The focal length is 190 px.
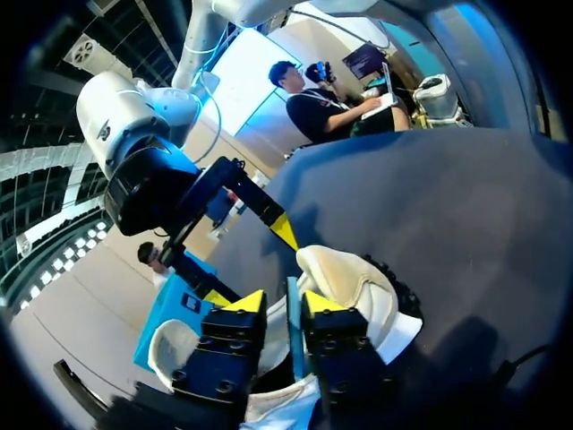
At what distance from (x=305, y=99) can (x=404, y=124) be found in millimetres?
666

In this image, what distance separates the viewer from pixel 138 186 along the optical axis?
0.090m

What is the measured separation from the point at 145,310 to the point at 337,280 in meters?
2.469

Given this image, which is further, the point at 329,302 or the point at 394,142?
the point at 394,142

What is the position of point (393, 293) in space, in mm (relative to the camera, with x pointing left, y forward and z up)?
(-75, 108, -51)

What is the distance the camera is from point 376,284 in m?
0.104

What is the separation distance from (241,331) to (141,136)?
0.634 feet

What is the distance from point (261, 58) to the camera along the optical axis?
47.68 inches

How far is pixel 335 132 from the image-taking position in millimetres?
1163

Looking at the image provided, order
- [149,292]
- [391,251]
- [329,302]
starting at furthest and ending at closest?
[149,292], [391,251], [329,302]

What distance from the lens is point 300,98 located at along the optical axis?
1.099 m

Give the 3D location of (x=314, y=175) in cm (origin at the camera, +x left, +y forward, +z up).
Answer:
(-8.8, 54.8, 13.1)

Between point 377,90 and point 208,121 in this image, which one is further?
point 208,121

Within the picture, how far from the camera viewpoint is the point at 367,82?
6.099 ft

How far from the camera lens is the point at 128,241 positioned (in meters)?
1.857

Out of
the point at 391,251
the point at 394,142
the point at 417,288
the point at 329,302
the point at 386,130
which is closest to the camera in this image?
the point at 329,302

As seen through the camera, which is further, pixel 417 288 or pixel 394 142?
pixel 394 142

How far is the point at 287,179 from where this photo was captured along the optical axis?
0.727 metres

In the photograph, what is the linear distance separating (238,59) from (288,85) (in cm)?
72.0

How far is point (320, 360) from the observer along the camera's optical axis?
55 mm

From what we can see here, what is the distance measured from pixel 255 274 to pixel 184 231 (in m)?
0.281

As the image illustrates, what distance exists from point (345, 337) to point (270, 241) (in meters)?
0.418

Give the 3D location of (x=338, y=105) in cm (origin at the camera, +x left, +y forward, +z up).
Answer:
(-41.8, 123.7, 88.5)
